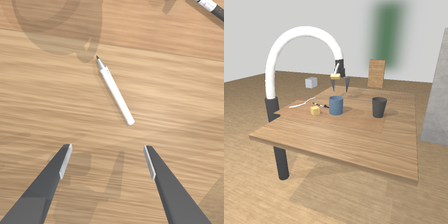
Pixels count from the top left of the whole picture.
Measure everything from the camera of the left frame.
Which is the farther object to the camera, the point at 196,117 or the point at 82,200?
the point at 82,200

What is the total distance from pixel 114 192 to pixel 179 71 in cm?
26.9

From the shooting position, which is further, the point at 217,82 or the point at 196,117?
the point at 196,117

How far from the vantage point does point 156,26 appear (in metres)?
0.156

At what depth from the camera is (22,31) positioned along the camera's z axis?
159mm

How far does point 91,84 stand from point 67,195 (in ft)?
0.875

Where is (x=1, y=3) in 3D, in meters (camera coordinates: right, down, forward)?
(-0.121, -0.119, 0.147)

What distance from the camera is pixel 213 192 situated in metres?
1.431

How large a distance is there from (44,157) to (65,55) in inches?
7.48

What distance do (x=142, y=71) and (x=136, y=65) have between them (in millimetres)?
11

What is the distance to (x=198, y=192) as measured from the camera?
293 millimetres

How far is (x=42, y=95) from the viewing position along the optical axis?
0.650ft

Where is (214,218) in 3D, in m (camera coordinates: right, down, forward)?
(1.193, 1.234, 1.653)

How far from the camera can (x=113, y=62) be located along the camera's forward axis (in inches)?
6.92

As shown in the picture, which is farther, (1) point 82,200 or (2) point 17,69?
(1) point 82,200

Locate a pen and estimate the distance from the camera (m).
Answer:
(115, 91), 0.183 m

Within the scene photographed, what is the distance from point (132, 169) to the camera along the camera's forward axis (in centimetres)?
26.5

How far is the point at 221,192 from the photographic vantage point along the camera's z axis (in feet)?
4.709
